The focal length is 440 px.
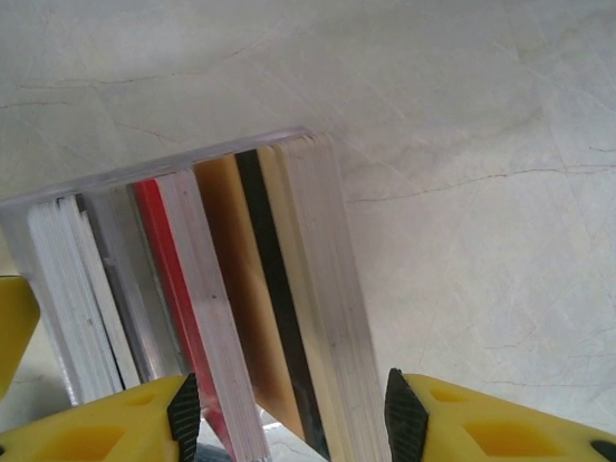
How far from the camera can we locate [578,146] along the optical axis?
0.171 m

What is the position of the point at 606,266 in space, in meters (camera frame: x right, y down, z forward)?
(0.119, 0.014, 0.180)

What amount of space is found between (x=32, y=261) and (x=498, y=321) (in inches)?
6.80

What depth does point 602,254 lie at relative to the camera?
179 millimetres

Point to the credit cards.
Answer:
[225,266]

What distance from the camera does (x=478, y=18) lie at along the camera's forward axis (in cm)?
16.2

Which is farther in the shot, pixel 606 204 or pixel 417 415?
pixel 606 204

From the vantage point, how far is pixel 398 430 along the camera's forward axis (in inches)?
3.32

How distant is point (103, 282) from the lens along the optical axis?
118 mm

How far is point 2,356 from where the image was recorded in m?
0.117

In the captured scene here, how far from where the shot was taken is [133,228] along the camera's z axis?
116 mm

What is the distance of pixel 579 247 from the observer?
17.9 centimetres

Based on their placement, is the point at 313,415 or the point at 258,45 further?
the point at 258,45

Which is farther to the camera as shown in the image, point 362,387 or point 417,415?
point 362,387

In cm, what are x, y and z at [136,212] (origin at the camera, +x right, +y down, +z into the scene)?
(-4.6, -0.5, 11.5)

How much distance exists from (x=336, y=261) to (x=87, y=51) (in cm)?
13.5

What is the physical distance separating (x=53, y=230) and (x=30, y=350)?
107mm

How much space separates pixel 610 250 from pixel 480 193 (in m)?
0.058
